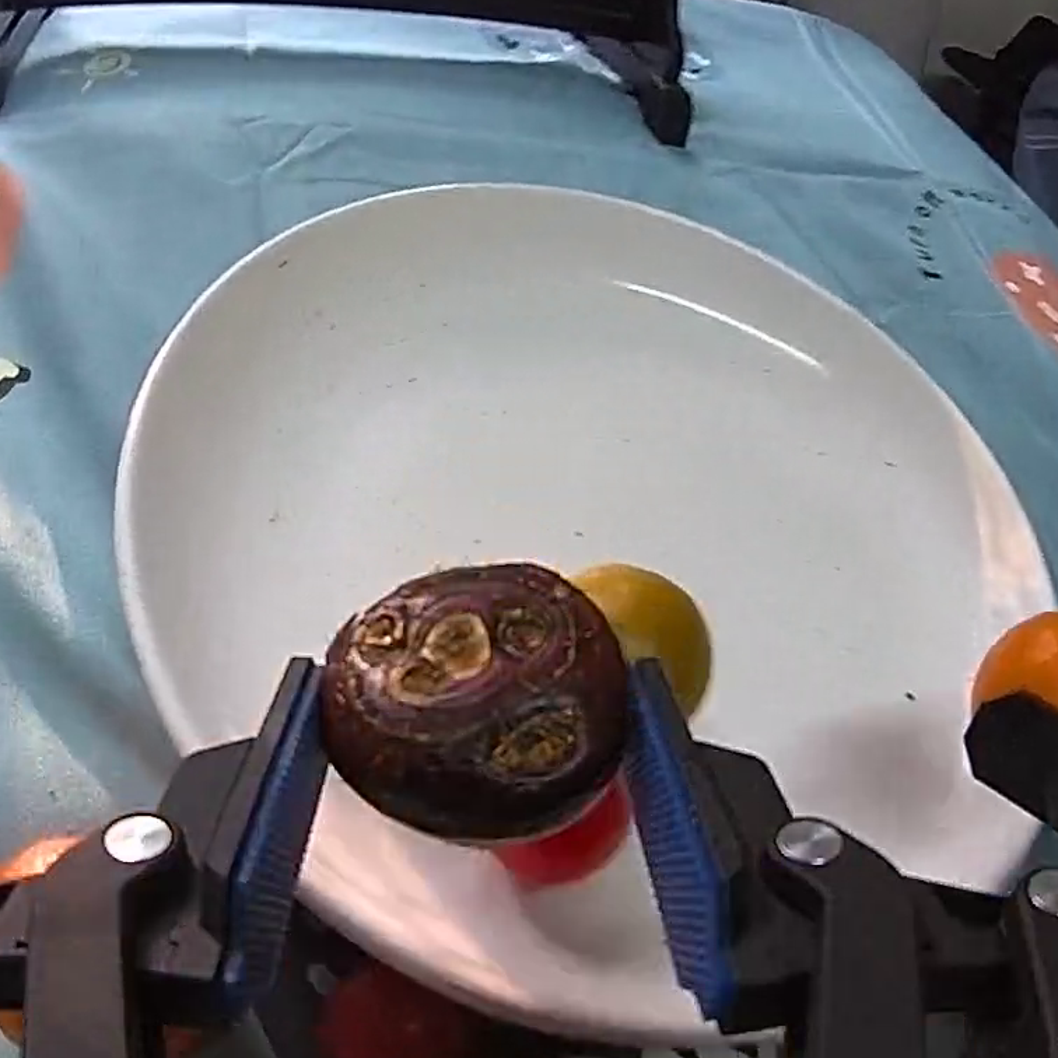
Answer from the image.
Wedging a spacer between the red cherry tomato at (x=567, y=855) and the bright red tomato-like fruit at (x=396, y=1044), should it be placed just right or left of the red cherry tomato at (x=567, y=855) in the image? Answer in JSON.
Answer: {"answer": "left"}
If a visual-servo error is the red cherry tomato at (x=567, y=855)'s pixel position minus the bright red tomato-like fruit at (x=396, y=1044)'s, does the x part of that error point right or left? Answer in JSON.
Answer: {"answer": "right"}
